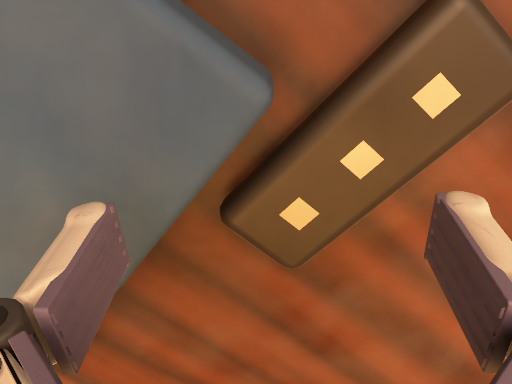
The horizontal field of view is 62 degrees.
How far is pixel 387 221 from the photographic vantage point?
0.204 m

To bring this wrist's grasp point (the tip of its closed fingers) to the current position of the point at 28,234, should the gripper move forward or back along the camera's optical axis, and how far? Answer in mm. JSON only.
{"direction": "forward", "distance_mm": 45}

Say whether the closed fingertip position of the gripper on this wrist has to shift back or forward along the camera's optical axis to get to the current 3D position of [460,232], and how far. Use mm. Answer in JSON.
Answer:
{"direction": "back", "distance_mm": 25}

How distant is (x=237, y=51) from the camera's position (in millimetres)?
150

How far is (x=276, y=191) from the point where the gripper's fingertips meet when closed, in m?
0.042

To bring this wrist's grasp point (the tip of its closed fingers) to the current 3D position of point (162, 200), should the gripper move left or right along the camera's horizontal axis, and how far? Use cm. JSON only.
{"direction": "left", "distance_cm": 4.2}

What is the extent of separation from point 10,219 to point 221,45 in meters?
0.113

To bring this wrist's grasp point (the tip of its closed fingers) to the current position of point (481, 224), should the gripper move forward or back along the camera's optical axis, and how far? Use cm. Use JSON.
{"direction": "back", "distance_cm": 2.5}

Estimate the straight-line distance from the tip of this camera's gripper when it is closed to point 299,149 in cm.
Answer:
4.4

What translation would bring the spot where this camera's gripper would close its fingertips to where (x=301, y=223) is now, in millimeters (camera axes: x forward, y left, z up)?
(49, -14, -2)

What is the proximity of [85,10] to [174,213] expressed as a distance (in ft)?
0.261

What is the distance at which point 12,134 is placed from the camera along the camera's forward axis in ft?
0.511

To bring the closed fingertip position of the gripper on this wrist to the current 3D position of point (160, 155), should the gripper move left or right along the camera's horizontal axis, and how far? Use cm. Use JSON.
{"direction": "left", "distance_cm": 4.1}

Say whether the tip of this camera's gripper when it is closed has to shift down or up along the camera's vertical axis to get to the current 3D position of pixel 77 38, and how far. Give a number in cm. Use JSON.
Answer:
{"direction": "up", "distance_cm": 6.1}

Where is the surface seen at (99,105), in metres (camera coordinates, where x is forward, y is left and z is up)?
(0.149, 0.054, 0.030)

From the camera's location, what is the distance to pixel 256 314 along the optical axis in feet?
0.791

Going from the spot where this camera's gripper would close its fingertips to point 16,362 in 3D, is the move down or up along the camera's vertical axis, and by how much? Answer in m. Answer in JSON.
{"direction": "down", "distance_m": 0.022}

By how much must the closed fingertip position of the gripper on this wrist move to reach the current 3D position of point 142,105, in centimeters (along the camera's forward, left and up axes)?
(1.2, 4.5, 4.1)

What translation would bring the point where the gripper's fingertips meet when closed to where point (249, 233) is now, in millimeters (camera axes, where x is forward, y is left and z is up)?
(53, 8, -7)

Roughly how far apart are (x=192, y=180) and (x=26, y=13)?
76 millimetres
